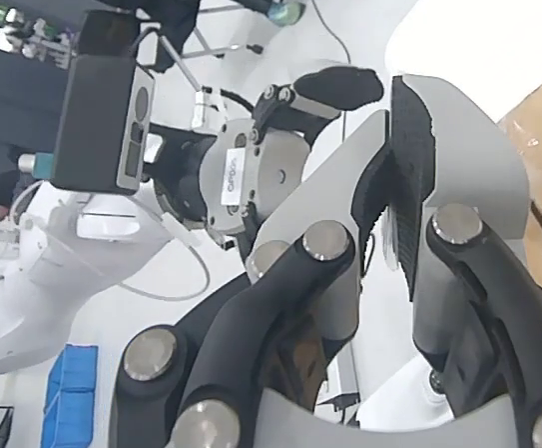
From the lens, the spot at x=74, y=406 is about 357.2 centimeters away.
Seen from the camera, the spot at x=243, y=400 lies at a depth of 7.1 centimeters.
From the spot at x=513, y=192 to the spot at x=74, y=406 it is 385.0 centimeters.
Between the spot at x=513, y=192 and the spot at x=294, y=106, the nearer to the camera turns out to be the spot at x=513, y=192.
The estimated distance from the spot at x=445, y=237 to the spot at x=243, y=400 is 4.0 centimeters.
